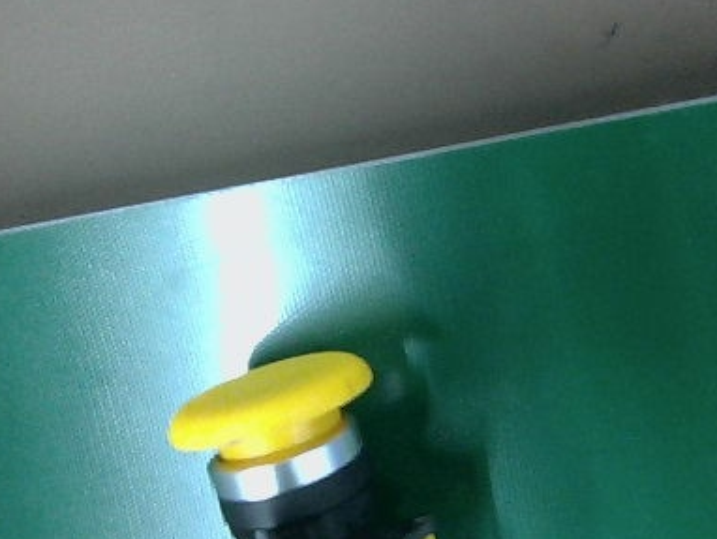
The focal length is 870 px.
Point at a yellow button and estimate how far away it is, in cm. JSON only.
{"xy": [273, 414], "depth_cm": 16.0}
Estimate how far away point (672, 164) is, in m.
0.164
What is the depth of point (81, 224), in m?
0.189
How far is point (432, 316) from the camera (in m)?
0.177
